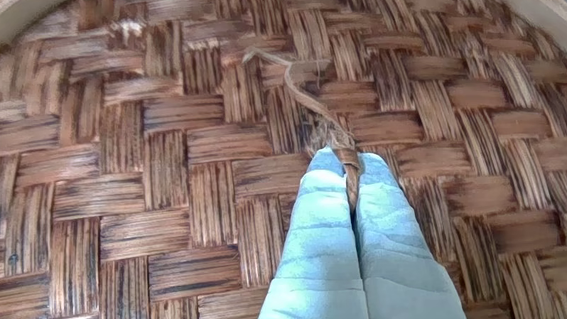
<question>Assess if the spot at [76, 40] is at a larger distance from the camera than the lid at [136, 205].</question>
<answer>yes</answer>
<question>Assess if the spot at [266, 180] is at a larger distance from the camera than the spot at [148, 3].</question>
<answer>no</answer>
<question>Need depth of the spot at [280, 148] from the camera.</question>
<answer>about 146mm</answer>
